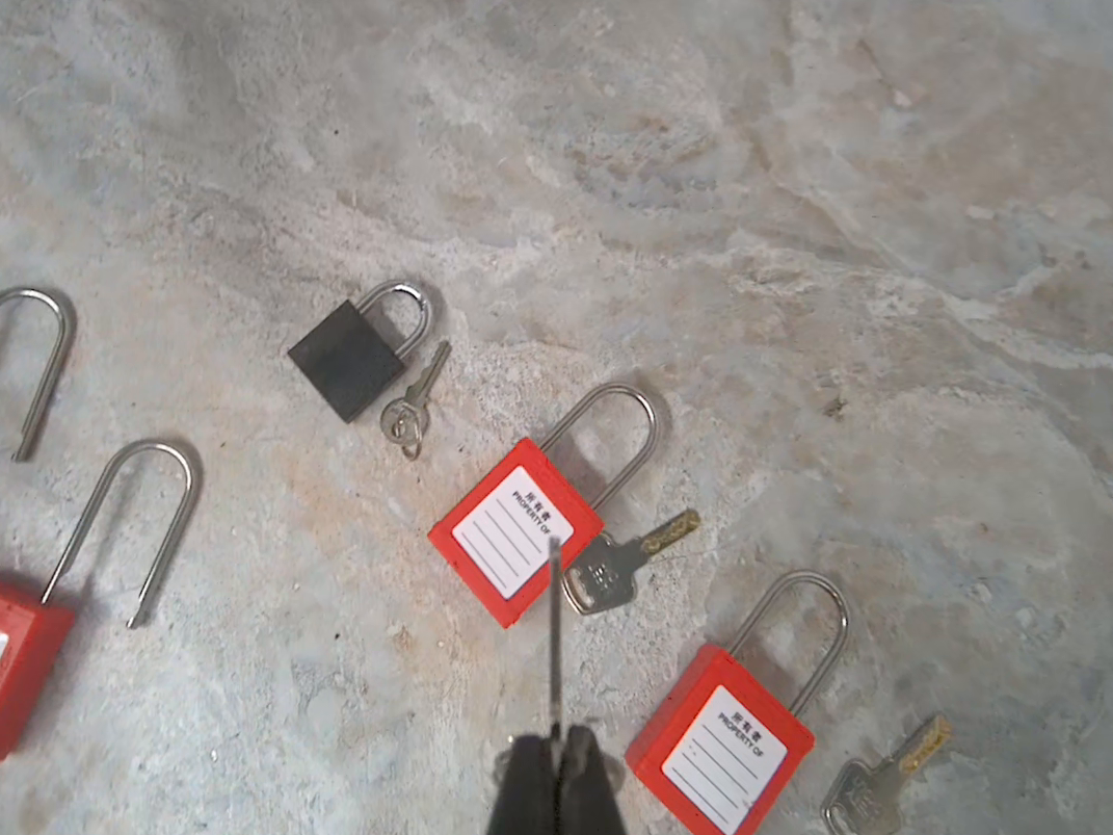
Q1. Give your best guess for how wide the small black padlock at column 346, row 359 is. Give it in inches.
A1. Approximately 1.3 in

Q2. Estimate the camera's range to the small black padlock at column 346, row 359. Give it in inches.
A2. Approximately 9.8 in

Q3. How much distance separates the camera from the red padlock at column 720, row 749? Give it in inches.
A3. Approximately 8.5 in

Q4. Determine the length of the small black padlock at column 346, row 359. Give it in inches.
A4. Approximately 2.0 in

